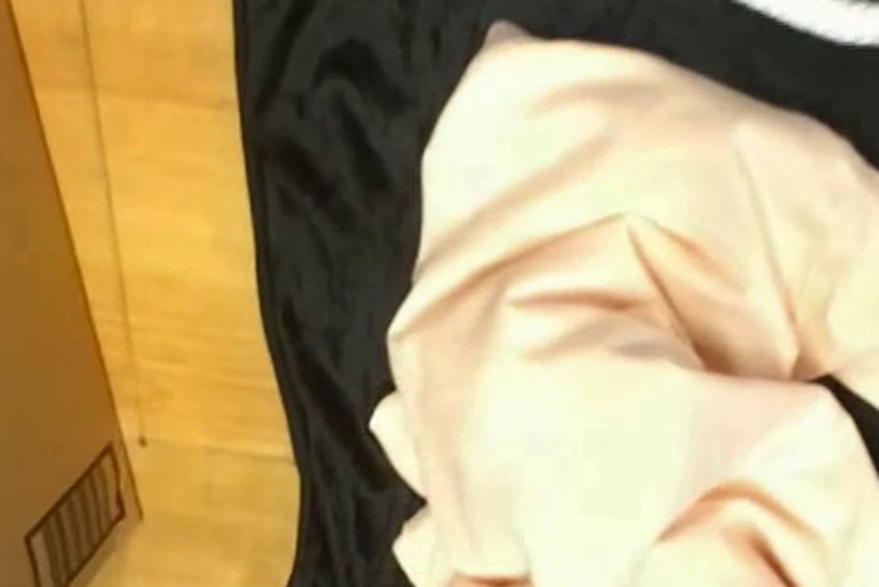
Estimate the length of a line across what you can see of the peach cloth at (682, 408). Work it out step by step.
Physical span ≈ 18.0 cm
Edge pixels: (395, 317), (874, 470)
Span in the image = √((874 - 395)² + (470 - 317)²) = 503 px
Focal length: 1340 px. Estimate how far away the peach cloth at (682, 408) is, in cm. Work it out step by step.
Depth = focal length · physical span / span in the image = 1340 · 18.0 / 503 = 48.0 cm
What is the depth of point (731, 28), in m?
0.45
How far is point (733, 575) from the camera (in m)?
0.48
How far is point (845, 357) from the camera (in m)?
0.47
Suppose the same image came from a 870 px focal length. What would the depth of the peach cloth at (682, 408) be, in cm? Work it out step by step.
Depth = focal length · physical span / span in the image = 870 · 18.0 / 503 = 31.1 cm
